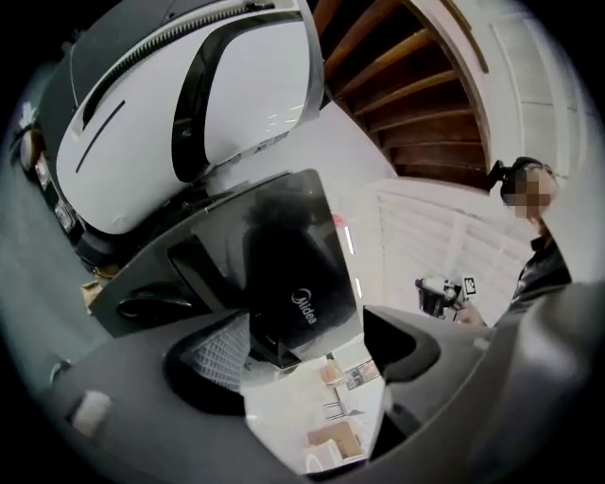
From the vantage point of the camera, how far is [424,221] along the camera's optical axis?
1.695 meters

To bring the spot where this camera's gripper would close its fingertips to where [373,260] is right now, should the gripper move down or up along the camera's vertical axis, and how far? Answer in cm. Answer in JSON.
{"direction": "down", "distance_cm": 45.3}

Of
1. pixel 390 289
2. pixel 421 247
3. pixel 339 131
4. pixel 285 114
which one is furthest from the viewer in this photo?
pixel 390 289

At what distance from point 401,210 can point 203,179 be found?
2.769 meters

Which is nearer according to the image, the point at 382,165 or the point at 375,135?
the point at 375,135

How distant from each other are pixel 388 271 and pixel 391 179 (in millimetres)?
2376

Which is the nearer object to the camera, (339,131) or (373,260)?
(339,131)

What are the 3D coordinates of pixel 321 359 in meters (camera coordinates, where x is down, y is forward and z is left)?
(2.417, 2.410, -0.350)

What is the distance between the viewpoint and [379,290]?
4042 mm

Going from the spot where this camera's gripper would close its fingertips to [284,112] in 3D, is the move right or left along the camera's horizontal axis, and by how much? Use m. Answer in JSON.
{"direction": "left", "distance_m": 0.060}

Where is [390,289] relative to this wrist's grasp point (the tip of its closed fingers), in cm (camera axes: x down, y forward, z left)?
(126.1, 331.2, -232.7)

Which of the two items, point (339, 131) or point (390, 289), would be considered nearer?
point (339, 131)

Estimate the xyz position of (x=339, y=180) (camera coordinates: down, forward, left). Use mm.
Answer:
(-748, 1632, -428)

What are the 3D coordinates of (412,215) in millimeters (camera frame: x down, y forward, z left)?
(-407, 1878, -1663)

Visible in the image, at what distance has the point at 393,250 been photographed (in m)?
2.727

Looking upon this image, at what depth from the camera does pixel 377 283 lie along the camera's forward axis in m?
3.953

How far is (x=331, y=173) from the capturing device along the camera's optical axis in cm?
156.5

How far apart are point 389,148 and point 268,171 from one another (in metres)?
1.543

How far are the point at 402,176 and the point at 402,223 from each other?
33.82 inches

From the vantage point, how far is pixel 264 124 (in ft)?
0.978

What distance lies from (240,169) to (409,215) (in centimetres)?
242.6

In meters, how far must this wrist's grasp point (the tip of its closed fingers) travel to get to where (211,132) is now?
0.394

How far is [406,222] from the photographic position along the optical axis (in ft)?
6.794

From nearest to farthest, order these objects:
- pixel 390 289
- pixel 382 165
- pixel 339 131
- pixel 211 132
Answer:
pixel 211 132, pixel 339 131, pixel 382 165, pixel 390 289

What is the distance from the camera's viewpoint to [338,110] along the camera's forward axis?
120.5 centimetres

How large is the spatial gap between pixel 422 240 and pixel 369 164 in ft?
4.728

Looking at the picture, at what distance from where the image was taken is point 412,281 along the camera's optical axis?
2.424 metres
